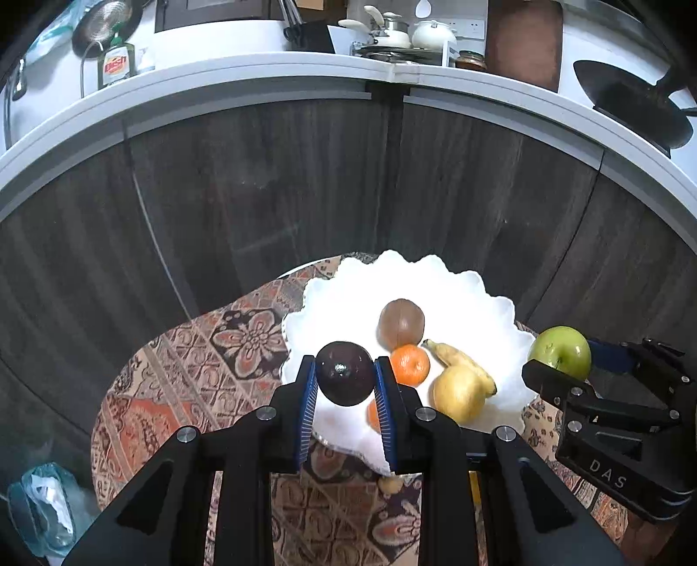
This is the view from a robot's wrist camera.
Q: When you look at this photo, can you tell me which of the two, the white scalloped bowl at (492, 301) or the small tan fruit at (459, 394), is positioned farther away from the camera that took it?
A: The white scalloped bowl.
Q: What depth does the camera see the dark purple round fruit at (346, 373) at? A rough figure will do.
A: 108 mm.
Q: Find the depth of the banana at (461, 359). A rough figure will do.
A: 277 mm.
Q: Compute the depth of the patterned cloth at (208, 362) in camera coordinates. A rough figure will do.
A: 298 mm.
Q: Does the camera see the apple at (562, 351) at a greater distance than the point at (432, 302)? Answer yes or no.
A: No.
Q: From the camera, how far is the brown fruit at (400, 322)? A rough figure will do.
A: 296 mm.
